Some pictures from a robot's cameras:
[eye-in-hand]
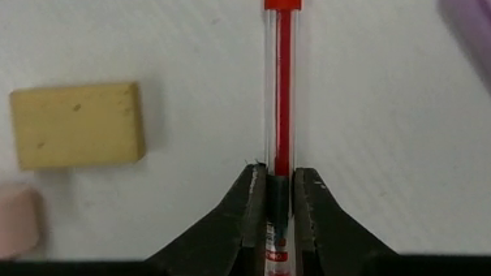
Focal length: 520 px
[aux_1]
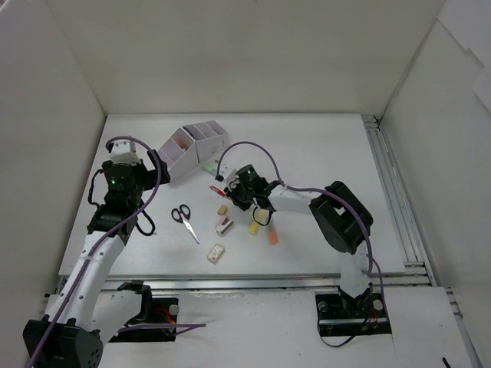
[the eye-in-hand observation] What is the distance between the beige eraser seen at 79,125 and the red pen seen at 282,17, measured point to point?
The direct distance between the beige eraser seen at 79,125 and the red pen seen at 282,17 works out to 0.06 m.
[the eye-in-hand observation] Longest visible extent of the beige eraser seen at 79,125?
A ruler laid along the beige eraser seen at 79,125 would read about 0.03 m.
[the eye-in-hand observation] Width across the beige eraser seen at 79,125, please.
The beige eraser seen at 79,125 is approximately 0.02 m in width.
